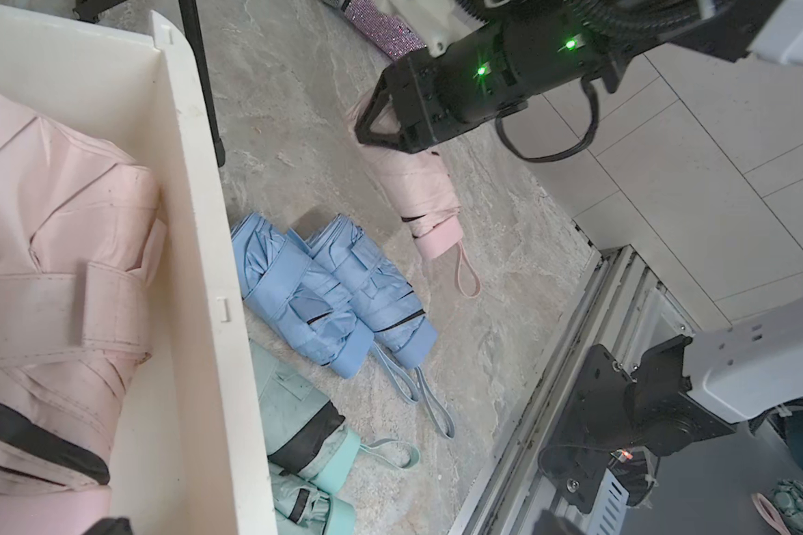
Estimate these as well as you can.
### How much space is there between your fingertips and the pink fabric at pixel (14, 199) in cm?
15.3 cm

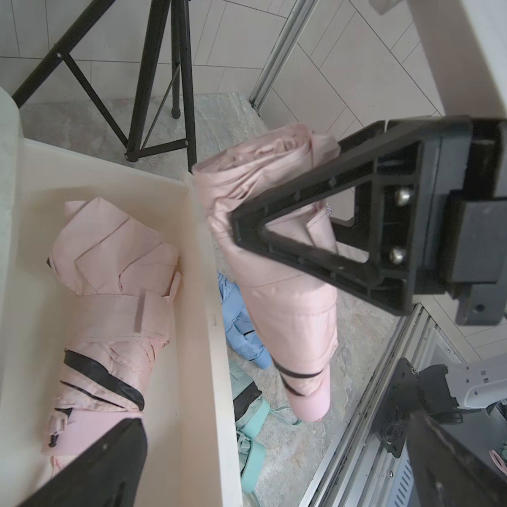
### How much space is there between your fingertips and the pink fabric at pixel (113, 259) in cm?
17.2 cm

